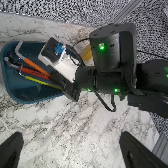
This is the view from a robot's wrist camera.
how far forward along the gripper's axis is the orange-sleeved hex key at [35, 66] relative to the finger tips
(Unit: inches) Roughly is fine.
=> 7 inches
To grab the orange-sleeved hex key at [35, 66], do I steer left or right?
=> left
